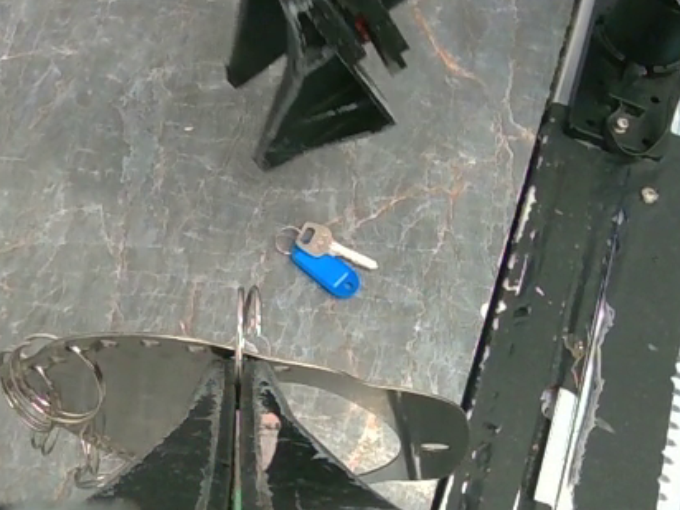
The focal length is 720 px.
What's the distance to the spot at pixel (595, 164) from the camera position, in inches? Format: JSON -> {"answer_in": 20.5}
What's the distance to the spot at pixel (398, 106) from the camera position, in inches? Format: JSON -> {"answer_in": 20.3}
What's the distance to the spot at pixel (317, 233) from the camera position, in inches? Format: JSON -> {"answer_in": 18.0}
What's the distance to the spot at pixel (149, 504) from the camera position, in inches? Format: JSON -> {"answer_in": 3.0}
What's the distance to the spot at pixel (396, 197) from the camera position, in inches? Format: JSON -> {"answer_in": 19.0}
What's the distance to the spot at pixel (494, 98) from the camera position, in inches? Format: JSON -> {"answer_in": 21.0}
